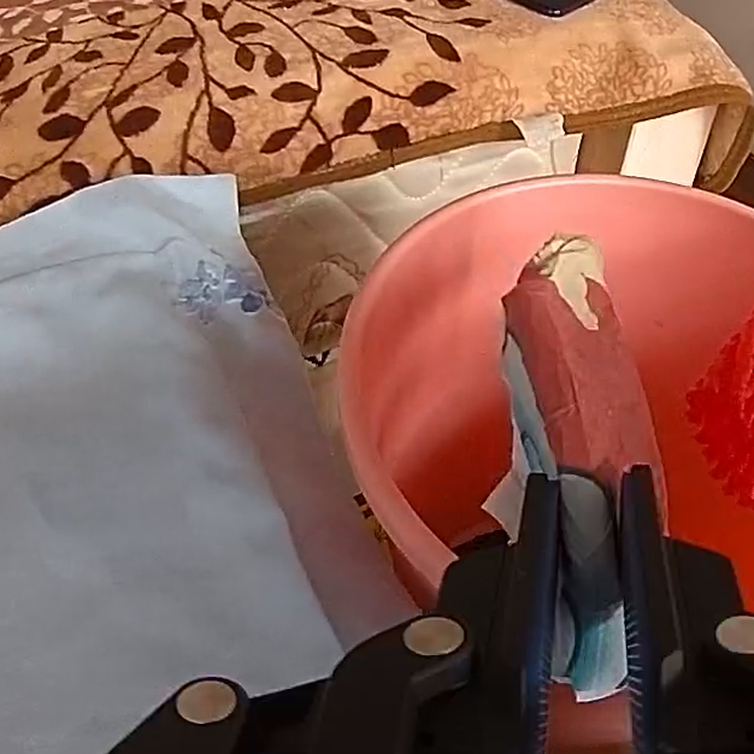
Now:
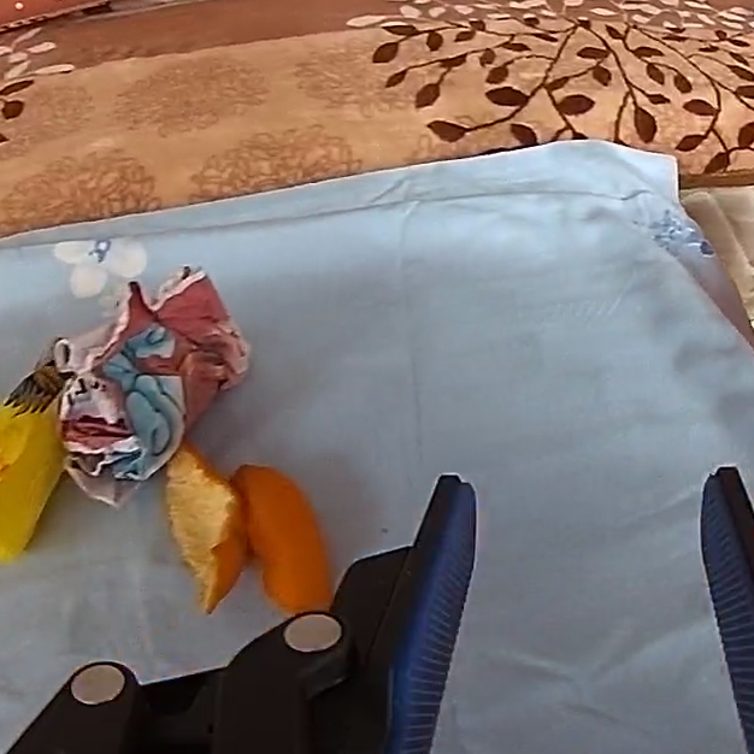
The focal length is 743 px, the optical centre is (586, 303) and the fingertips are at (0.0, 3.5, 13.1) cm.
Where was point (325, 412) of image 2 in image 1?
out of view
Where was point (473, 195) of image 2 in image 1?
out of view
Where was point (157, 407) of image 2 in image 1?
out of view
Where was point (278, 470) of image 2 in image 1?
out of view
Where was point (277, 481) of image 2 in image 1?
out of view
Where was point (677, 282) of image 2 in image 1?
[187, 371]
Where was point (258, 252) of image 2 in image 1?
out of view
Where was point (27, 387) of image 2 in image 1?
out of view
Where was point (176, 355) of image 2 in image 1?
out of view
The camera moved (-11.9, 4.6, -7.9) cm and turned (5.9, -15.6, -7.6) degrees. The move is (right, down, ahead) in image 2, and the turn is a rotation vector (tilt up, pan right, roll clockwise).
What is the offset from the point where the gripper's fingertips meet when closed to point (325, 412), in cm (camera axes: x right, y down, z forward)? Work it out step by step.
In image 1: out of view, so can't triangulate
Estimated depth ≈ 26.4 cm
Right of the camera ≈ -9.8 cm
Down from the camera ≈ 4.1 cm
Offset = (right, down, depth) − fingertips = (-9.8, 4.1, 26.4) − (0.0, 3.5, 13.1) = (-9.8, 0.6, 13.3) cm
If I closed now, would that point be between the fingertips? no
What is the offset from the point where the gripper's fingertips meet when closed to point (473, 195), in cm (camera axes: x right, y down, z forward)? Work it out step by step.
In image 1: out of view, so can't triangulate
Estimated depth ≈ 36.4 cm
Right of the camera = (x − centre x) × depth / focal length = (473 − 586) × 36.4 / 743 = -5.5 cm
Down from the camera = (y − centre y) × depth / focal length = (195 − 303) × 36.4 / 743 = -5.3 cm
Offset = (right, down, depth) − fingertips = (-5.5, -5.3, 36.4) − (0.0, 3.5, 13.1) = (-5.5, -8.8, 23.3) cm
If I closed now, would that point be between the fingertips? no
